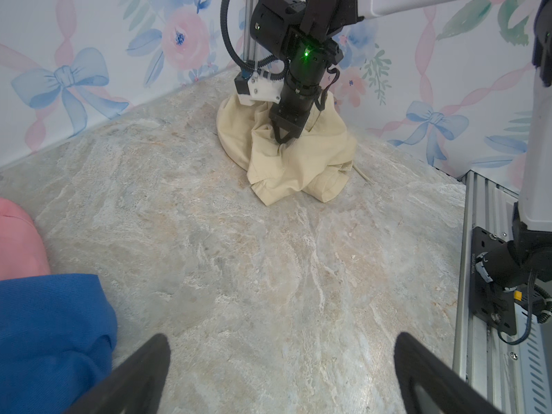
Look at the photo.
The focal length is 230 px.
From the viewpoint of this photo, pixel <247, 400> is 0.262 meters away.
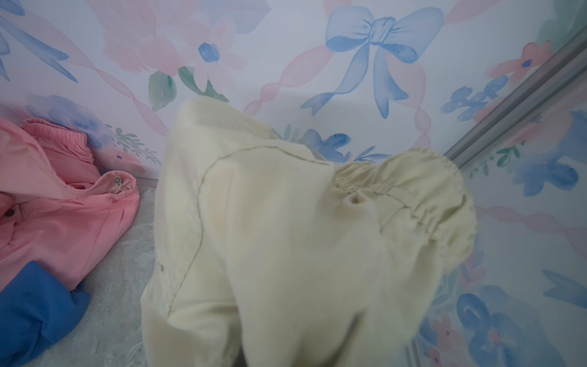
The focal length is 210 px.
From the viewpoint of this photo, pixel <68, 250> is 0.387 meters away.
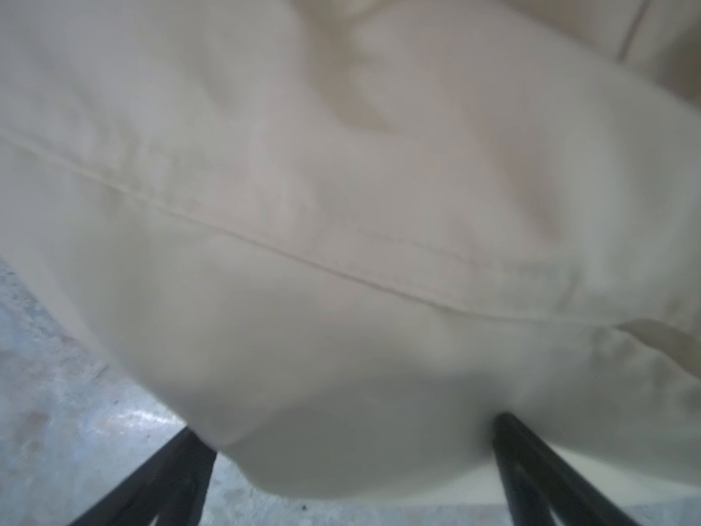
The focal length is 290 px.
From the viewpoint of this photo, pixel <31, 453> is 0.118 meters away.
